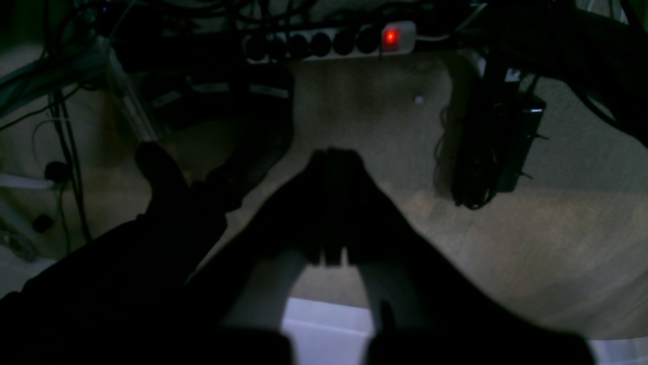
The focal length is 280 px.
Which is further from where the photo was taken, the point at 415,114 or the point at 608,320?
the point at 608,320

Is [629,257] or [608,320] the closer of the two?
[629,257]

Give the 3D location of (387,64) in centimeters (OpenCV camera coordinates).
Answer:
(11.5, -23.9, 54.3)

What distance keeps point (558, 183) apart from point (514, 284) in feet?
1.202

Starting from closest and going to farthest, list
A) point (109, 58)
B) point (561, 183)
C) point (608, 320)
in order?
point (109, 58) → point (561, 183) → point (608, 320)

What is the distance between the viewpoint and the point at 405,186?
71.1 centimetres

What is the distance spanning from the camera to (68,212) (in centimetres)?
94.1

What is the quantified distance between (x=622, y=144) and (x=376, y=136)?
50.2cm

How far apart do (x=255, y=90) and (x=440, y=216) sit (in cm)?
56.0

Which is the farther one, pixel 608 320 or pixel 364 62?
pixel 608 320

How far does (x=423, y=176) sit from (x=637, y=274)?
0.668 meters

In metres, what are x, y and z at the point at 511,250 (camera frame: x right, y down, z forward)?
(0.508, 0.183, 0.764)

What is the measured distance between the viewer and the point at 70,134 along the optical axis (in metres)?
0.767

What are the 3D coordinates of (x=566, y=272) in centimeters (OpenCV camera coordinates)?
(67.1, 24.8, 77.0)

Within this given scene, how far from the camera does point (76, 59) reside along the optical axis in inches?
19.21

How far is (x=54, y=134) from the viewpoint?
2.546 feet

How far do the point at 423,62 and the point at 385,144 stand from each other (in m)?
0.192

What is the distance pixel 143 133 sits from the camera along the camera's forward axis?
0.625 m

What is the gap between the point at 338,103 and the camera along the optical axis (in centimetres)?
61.1

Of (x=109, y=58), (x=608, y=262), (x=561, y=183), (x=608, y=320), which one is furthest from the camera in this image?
(x=608, y=320)

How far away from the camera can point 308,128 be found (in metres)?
0.662

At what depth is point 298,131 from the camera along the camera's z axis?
67.2 cm

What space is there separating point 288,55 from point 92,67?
0.373m
